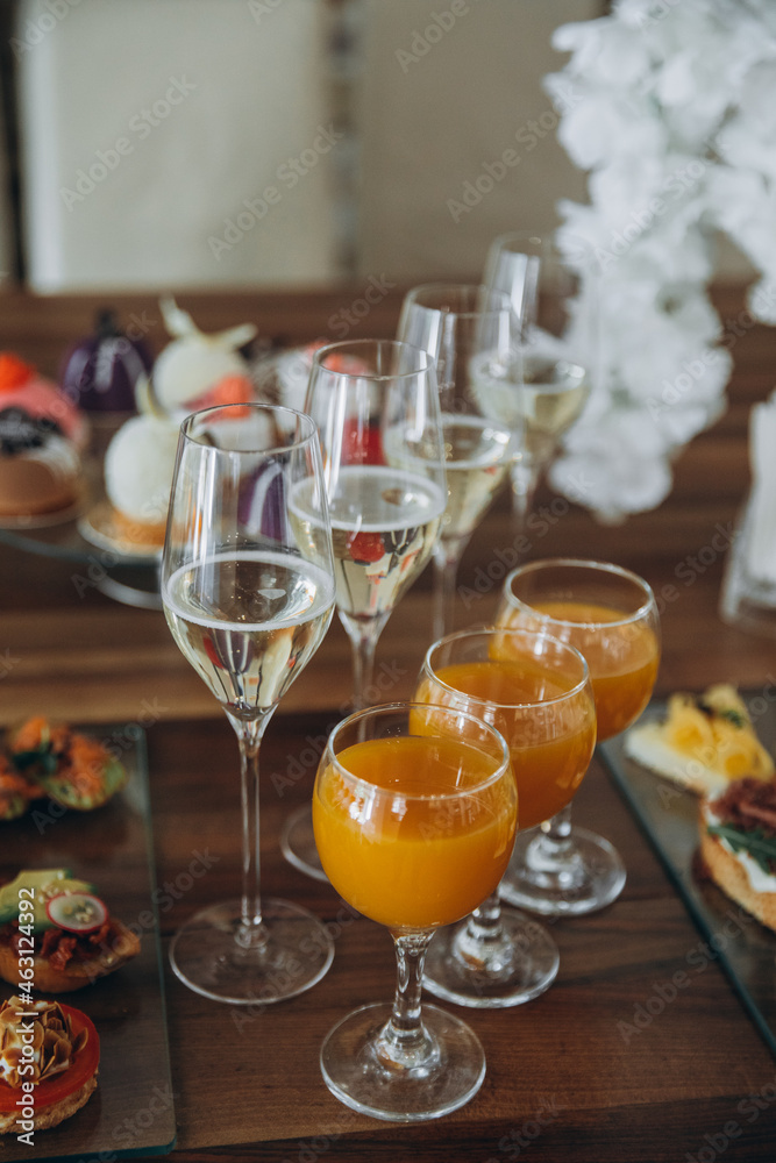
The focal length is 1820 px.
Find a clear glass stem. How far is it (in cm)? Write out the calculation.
Position in the image: (250, 827)
Opposite edges: (248, 715), (250, 948)
Span in the image = √((250 - 248)² + (948 - 715)²) = 233 px
Physical span ≈ 9.3 cm
Depth = focal length × physical span / span in the image = 1820 × 9.3 / 233 = 72.6 cm
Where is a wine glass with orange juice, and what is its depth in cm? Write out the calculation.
Position in the image: (411, 884)
Opposite edges: (400, 1121), (418, 706)
Span in the image = √((418 - 400)² + (1121 - 706)²) = 415 px
Physical span ≈ 14.8 cm
Depth = focal length × physical span / span in the image = 1820 × 14.8 / 415 = 64.9 cm
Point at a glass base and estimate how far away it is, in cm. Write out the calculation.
Position in the image: (256, 964)
Opposite edges: (170, 957), (333, 950)
Span in the image = √((333 - 170)² + (957 - 950)²) = 163 px
Physical span ≈ 6.4 cm
Depth = focal length × physical span / span in the image = 1820 × 6.4 / 163 = 71.5 cm
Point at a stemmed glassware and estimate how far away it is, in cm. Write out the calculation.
Position in the image: (250, 656)
Opposite edges: (250, 405), (250, 1000)
Span in the image = 1000 - 405 = 595 px
Physical span ≈ 21.8 cm
Depth = focal length × physical span / span in the image = 1820 × 21.8 / 595 = 66.7 cm
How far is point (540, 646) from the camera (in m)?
0.734
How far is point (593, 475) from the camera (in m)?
1.040
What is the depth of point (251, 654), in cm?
66.7
